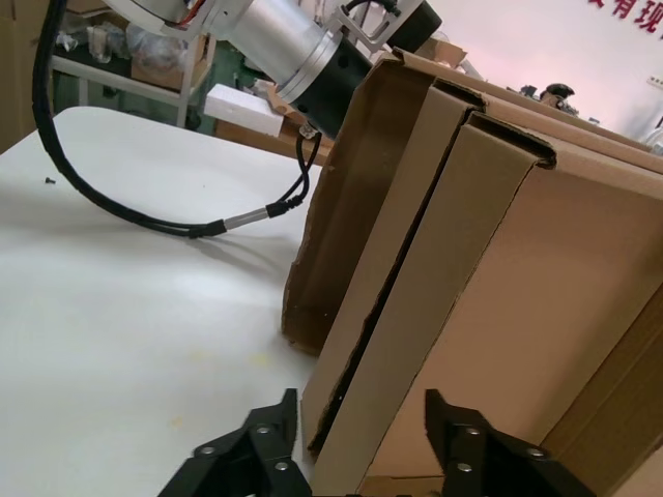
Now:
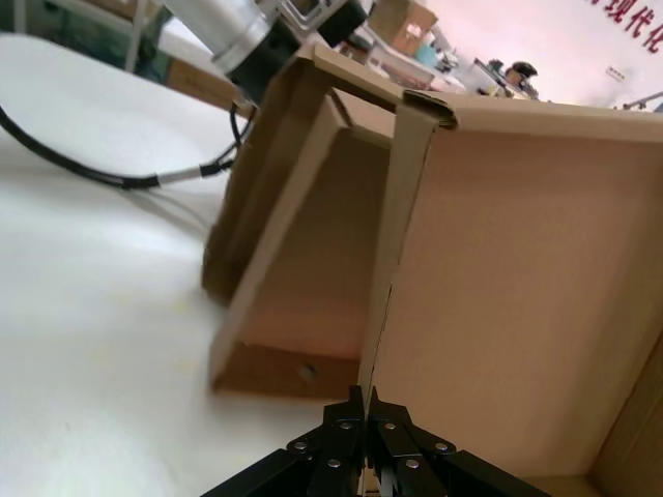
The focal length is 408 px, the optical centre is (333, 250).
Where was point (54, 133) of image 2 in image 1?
[120, 189]
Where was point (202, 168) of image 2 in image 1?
[268, 207]
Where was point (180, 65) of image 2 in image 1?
[225, 126]
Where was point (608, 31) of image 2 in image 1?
[641, 43]
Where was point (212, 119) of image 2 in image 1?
[268, 163]
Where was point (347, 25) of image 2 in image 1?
[421, 31]
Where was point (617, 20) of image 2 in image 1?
[651, 30]
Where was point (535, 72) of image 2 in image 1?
[571, 92]
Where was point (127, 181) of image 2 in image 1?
[194, 229]
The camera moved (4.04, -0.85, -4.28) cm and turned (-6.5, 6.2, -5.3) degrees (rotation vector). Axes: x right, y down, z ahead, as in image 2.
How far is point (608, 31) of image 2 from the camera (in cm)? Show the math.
Same point in image 1: (641, 43)
Lens distortion: small
Corrected for the turn = (641, 43) rotated by (6.5, -6.2, 5.3) degrees = (611, 28)
Parallax in x = 611 - 608 = 3 px, too small to triangulate
Depth: about 492.7 cm
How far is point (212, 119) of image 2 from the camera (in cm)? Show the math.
Same point in image 1: (268, 163)
Lens distortion: small
Corrected for the turn = (268, 163) rotated by (6.5, -6.2, 5.3) degrees = (230, 102)
Parallax in x = 230 - 212 = 18 px
Pixels from centre = 230 - 333 = -103 px
Depth = (focal length * move right - pixels from centre * move ahead) / parallax = (408 * 4.04 - (-103) * (-4.28)) / 18 = (1648.32 - 440.84) / 18 = 1207.48 / 18 = 67.1 cm
